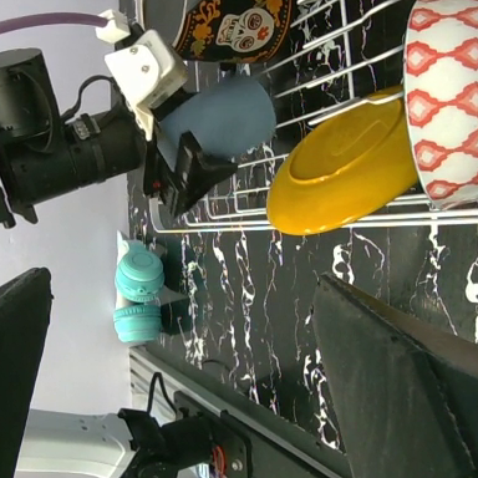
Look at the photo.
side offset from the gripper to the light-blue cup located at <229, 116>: right: 0.042 m
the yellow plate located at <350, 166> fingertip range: 0.187 m
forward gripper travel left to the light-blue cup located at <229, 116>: 0.251 m
